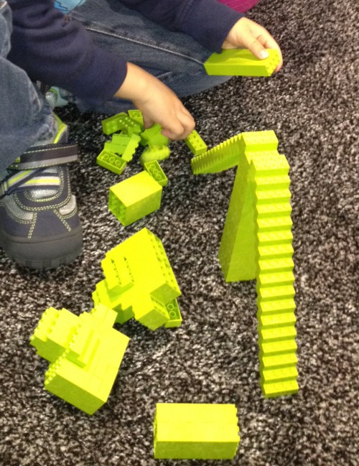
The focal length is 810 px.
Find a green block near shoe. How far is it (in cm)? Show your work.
Location: (135, 198)
Endpoints: (112, 212), (159, 183)
Size in pixels = √((159 − 112)² + (212 − 183)²) = 55 px
Real size ≈ 5.3 cm
Distance from the camera = focal length × real size ÷ size in pixels = 810 × 5.3 ÷ 55 = 78.1 cm
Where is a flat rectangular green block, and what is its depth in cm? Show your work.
Location: (195, 431)
Endpoints: (154, 431), (238, 431)
Size in pixels = 238 − 154 = 84 px
Real size ≈ 6.9 cm
Distance from the camera = focal length × real size ÷ size in pixels = 810 × 6.9 ÷ 84 = 66.5 cm
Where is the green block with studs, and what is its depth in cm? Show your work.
Location: (241, 63)
Endpoints: (204, 64), (278, 62)
Size in pixels = √((278 − 204)² + (64 − 62)²) = 74 px
Real size ≈ 7.3 cm
Distance from the camera = focal length × real size ÷ size in pixels = 810 × 7.3 ÷ 74 = 79.9 cm
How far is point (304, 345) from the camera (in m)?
0.74
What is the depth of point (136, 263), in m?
0.71
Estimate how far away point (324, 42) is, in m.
0.96
